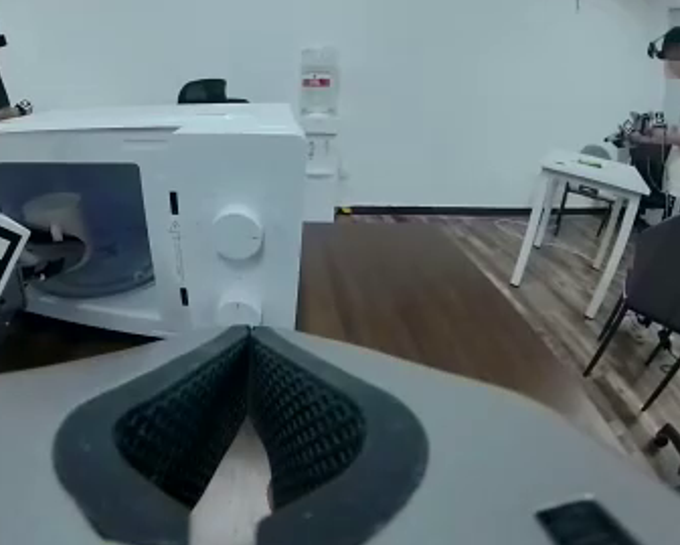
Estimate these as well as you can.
does the surface at (x=460, y=183) sit closer to the lens than the surface at (x=359, y=71) does -> No.
The surface at (x=355, y=207) or the surface at (x=383, y=69): which one is nearer the camera? -> The surface at (x=383, y=69).
Checking: how far is the surface at (x=86, y=92) from my camera right now? A rough figure will do. Say it as you would aloud. -> One hundred sixty-five centimetres.
camera to the surface at (x=148, y=15) distance pls
A rough figure will do. Say it as you would aloud. -> One hundred forty-six centimetres.
Does the surface at (x=357, y=165) fall at a range of less than 590 centimetres from the camera? -> Yes.
I'm wondering how far the surface at (x=355, y=207) is from the surface at (x=148, y=15). A rough figure will do. Say it as you would aloud. -> Two hundred thirty-six centimetres.
